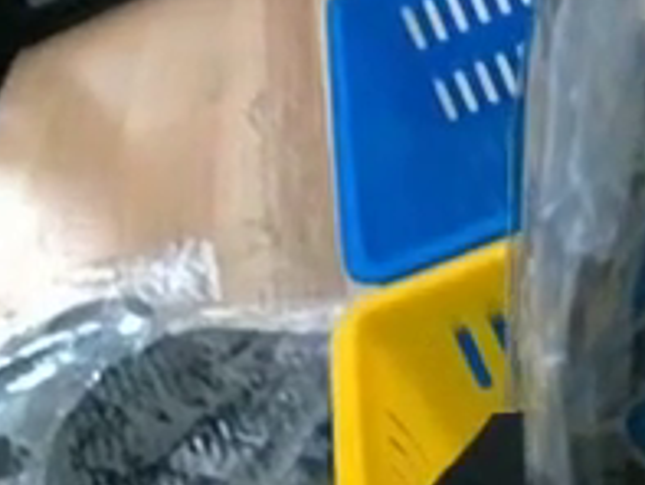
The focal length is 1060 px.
- The spot at pixel (319, 463) is how far from the camera, in inches?
= 9.6
- dist the spot at pixel (1, 322) to the spot at pixel (270, 231), in inches?
= 3.9
- Depth of the spot at pixel (381, 480) from the viewer, in inches?
= 6.6
- I want to know how far the spot at pixel (1, 322) is from the camera. [inches]
= 14.8
- Estimate depth: the spot at pixel (119, 70). [inches]
= 21.1
- Let me know whether the spot at pixel (132, 260) is farther from the camera than 29 inches. Write 1 for yes and 0 for no.
= 0
- What's the camera depth reading for the spot at pixel (270, 231), in inches?
= 13.9
